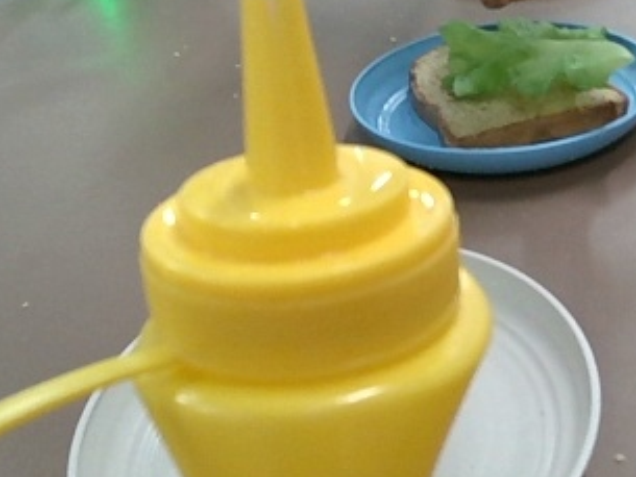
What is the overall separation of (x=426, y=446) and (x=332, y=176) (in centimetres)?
3.3

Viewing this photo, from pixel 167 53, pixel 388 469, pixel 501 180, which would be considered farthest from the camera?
pixel 167 53

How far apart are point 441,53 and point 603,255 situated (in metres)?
0.232

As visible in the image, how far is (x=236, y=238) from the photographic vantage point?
0.087 metres

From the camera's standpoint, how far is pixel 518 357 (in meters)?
0.321

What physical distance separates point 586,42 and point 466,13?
0.227m

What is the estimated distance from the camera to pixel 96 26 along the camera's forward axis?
830mm

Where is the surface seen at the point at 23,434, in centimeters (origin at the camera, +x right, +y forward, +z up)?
(-12.4, 35.8, -8.4)

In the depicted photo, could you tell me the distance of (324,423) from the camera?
0.085 meters

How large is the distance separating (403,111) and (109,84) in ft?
0.907

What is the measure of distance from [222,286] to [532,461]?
22.2 cm

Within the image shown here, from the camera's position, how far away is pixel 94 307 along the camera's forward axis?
0.427m

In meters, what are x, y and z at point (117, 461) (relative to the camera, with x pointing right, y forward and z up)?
(-0.073, 0.307, -0.083)

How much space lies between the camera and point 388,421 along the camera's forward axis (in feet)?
0.285

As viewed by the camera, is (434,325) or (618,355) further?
(618,355)

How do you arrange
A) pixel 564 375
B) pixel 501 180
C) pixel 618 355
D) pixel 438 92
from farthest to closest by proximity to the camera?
pixel 438 92
pixel 501 180
pixel 618 355
pixel 564 375

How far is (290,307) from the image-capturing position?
8.4 cm

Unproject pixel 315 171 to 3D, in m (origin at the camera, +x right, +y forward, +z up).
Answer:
(0.000, 0.091, 0.007)

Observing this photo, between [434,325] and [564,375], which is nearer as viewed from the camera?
[434,325]

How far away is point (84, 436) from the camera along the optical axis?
31.0 centimetres

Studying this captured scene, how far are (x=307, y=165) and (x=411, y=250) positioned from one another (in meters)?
0.015

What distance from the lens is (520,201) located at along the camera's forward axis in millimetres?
434

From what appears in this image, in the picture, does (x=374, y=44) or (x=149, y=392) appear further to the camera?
(x=374, y=44)
